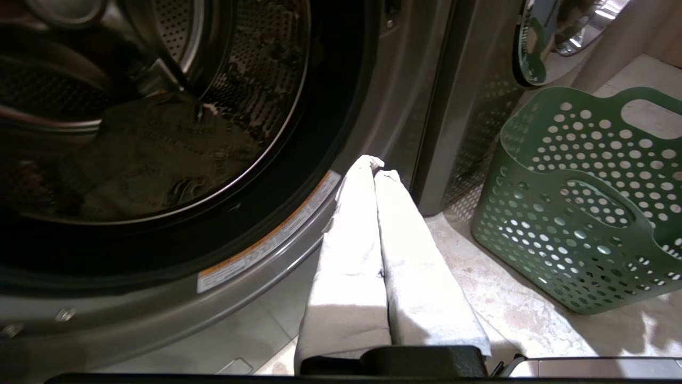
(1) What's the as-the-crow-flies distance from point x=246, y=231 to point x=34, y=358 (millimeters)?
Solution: Around 223 mm.
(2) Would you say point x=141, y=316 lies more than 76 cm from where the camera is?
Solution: No.
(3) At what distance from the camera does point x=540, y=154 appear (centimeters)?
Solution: Its depth is about 80.2 cm.
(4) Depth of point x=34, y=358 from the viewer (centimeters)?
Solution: 30.2 cm from the camera.
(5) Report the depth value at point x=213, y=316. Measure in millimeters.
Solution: 437 mm or so.
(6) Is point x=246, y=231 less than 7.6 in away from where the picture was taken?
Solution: No.
